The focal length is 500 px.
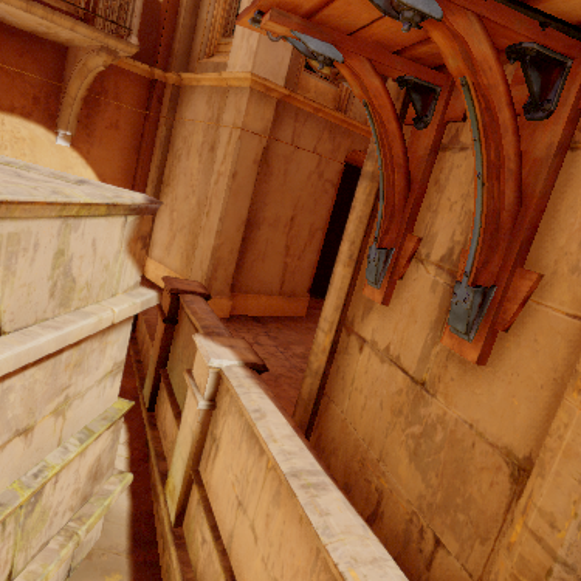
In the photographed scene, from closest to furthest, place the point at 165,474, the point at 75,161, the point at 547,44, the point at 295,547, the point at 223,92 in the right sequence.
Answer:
the point at 547,44, the point at 295,547, the point at 165,474, the point at 223,92, the point at 75,161

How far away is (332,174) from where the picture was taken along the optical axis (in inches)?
446

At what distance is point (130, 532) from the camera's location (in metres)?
5.70

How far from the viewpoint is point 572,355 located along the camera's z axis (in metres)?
2.03

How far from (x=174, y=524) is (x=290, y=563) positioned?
2.38m

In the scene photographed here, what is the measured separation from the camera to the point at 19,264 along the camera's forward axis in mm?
3009

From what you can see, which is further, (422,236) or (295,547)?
(422,236)

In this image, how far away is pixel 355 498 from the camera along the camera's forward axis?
11.0 feet

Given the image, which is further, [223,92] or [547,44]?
[223,92]

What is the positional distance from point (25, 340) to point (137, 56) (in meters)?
9.68

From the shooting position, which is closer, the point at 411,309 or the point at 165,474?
the point at 411,309

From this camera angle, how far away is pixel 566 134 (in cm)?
224

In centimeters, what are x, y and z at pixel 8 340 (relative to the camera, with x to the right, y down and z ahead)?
(-172, 31, 300)

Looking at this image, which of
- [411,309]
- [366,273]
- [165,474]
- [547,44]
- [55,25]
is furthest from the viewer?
[55,25]

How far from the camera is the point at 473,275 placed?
2.45 metres

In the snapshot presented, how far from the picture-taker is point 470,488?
7.85ft

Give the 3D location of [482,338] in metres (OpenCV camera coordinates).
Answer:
(0.94, 0.24, 2.43)

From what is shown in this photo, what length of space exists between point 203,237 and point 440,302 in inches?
297

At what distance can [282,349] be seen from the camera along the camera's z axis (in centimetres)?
919

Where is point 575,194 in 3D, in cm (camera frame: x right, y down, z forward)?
(123, -41, 217)

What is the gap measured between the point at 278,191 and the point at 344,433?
295 inches

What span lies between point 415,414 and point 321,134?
8.82 meters

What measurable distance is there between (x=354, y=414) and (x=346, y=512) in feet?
3.01
